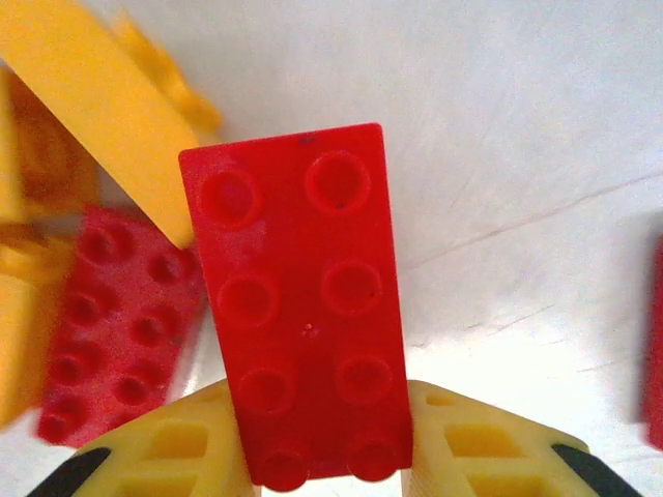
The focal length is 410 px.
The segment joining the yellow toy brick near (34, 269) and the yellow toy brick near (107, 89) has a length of 4 cm.
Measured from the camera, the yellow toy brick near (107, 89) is 8 cm away.
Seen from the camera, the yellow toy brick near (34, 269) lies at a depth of 9 cm.
